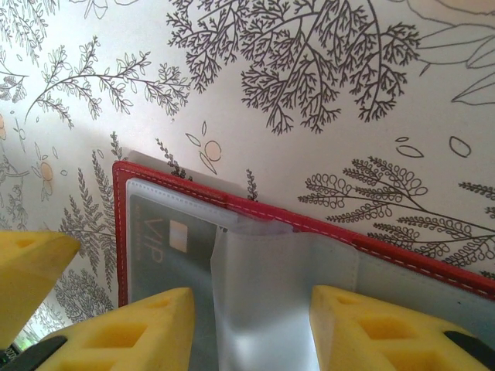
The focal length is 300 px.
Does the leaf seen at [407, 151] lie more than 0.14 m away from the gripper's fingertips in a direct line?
No

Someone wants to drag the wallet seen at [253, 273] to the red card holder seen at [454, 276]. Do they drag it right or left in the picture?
right

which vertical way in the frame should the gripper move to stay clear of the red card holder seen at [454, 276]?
down

